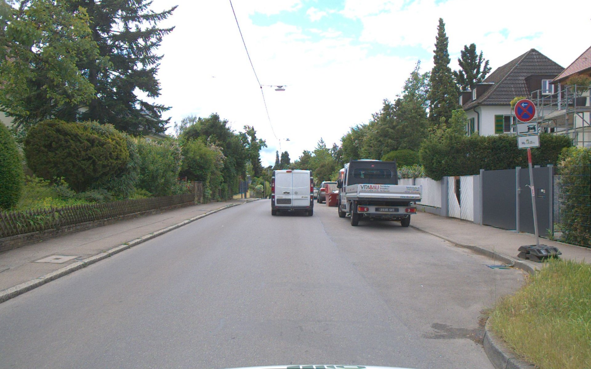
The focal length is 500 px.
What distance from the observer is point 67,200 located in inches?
603

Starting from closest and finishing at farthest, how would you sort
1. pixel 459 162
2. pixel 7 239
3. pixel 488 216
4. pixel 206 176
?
pixel 7 239, pixel 488 216, pixel 459 162, pixel 206 176

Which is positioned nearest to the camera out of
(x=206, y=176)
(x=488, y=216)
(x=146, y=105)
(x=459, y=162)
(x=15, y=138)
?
(x=15, y=138)

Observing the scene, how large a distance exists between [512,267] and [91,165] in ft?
44.5

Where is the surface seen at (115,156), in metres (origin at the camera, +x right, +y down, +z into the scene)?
(-6.34, -0.84, 17.03)

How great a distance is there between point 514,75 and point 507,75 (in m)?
0.56

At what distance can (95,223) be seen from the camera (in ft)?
47.5

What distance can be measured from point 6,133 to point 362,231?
31.1ft

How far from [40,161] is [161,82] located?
43.4 feet

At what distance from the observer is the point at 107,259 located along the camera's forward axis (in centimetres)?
973

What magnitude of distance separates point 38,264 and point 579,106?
23.1 metres

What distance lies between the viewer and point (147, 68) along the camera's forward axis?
30.7 m

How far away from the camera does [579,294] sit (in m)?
4.87

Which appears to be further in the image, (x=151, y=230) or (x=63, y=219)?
(x=151, y=230)

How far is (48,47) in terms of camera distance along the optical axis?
15610 mm

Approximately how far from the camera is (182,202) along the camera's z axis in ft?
86.8

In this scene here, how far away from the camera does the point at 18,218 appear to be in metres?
10.4

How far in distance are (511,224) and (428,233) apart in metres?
2.27

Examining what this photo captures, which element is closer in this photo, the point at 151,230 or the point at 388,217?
the point at 151,230

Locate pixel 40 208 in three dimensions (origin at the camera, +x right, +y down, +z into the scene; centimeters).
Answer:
(-681, 66, 1303)

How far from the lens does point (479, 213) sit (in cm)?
1619

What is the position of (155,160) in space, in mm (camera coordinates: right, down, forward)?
(-6421, -876, 22081)

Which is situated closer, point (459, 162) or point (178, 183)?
point (459, 162)
